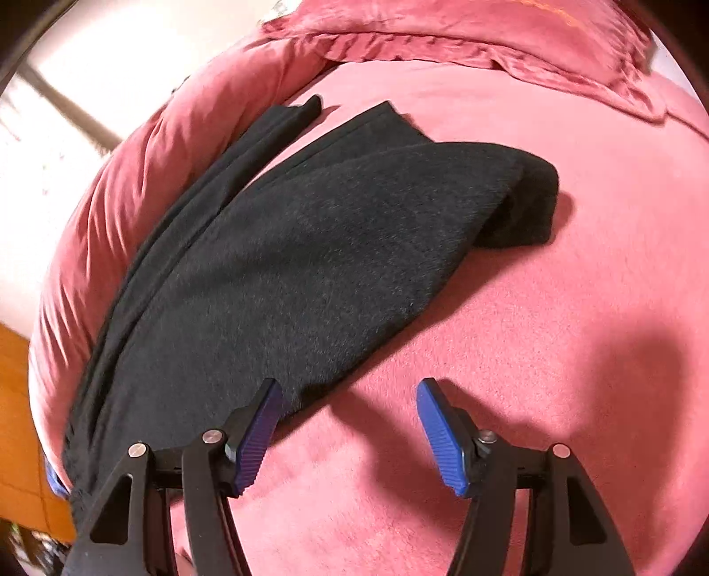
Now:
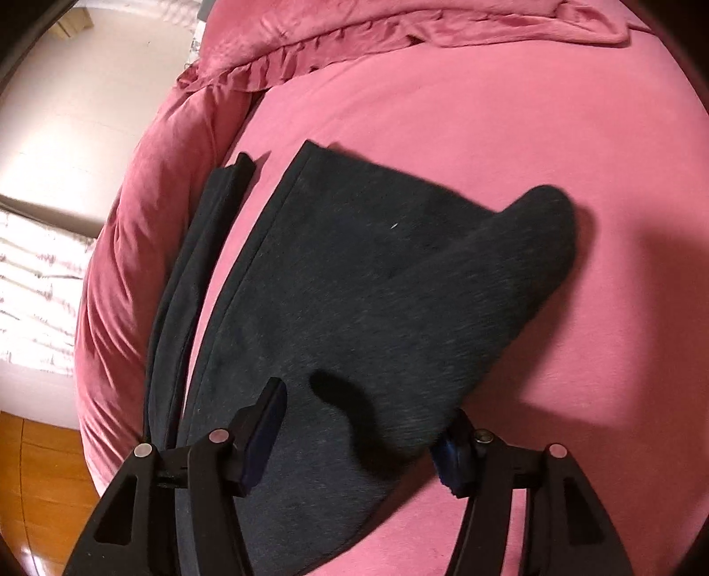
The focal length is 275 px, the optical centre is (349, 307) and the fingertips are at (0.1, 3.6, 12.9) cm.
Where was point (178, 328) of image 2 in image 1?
[189, 225]
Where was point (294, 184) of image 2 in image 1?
[361, 127]
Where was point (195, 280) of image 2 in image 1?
[229, 181]
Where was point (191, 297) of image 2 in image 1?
[217, 197]
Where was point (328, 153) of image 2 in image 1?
[398, 119]
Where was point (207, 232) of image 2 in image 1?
[258, 145]
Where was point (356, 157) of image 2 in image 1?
[418, 131]
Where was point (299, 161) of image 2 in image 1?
[372, 113]
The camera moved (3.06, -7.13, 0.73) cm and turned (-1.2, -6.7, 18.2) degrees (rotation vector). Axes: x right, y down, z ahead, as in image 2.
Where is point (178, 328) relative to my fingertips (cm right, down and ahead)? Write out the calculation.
Match in image 1: (189, 225)
Lens distortion: too large to triangulate
Depth ~ 29.2 cm
Right of the camera ~ -21.2 cm
Down from the camera ~ 2.7 cm
Offset = (right, down, depth) - fingertips = (-21.2, 2.7, 29.2) - (0.1, 3.6, 12.9) = (-21.3, -0.9, 16.3) cm
Between the fingers? no
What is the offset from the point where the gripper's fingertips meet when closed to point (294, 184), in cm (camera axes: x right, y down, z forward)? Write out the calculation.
Match in image 1: (361, 127)
Lens distortion: too large to triangulate
Depth ~ 19.4 cm
Right of the camera ~ -4.2 cm
Down from the camera ~ -9.5 cm
Offset = (right, down, depth) - fingertips = (-4.2, -9.5, 19.4) - (0.1, 3.6, 12.9) = (-4.3, -13.1, 6.5) cm
Between the fingers? no
